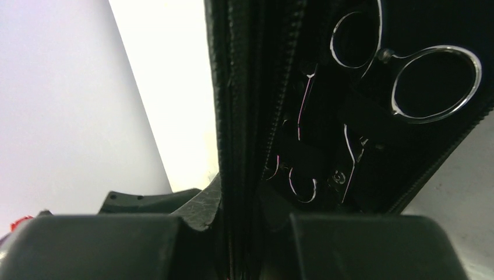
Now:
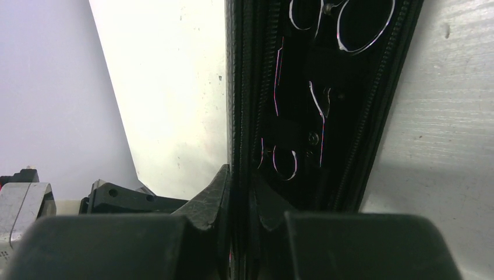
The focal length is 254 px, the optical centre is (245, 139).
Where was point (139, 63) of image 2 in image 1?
[166, 81]
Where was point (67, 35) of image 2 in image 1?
[101, 61]
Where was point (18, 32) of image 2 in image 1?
[60, 64]
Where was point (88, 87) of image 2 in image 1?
[122, 107]
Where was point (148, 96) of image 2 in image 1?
[177, 113]
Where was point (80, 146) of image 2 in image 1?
[117, 164]
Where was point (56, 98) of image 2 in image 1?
[94, 121]
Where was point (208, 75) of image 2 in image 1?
hidden
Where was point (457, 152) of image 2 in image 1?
out of view
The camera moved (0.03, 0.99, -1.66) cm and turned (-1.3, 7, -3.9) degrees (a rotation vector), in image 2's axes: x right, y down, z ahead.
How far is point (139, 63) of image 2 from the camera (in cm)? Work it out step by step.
Same point in image 1: (166, 81)
Lens distortion: small
Without the rotation = (166, 81) rotated by (1.3, -7, 3.9) degrees = (135, 65)
Parallax in x = 135 - 139 = -4 px, too small to triangulate
Estimated depth ≈ 41.2 cm
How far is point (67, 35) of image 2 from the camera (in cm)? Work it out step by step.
Same point in image 1: (101, 61)
Lens distortion: small
Without the rotation = (101, 61) rotated by (1.3, -7, 3.9) degrees = (62, 36)
Parallax in x = 62 - 67 = -5 px, too small to triangulate
Estimated depth ≈ 62.2 cm
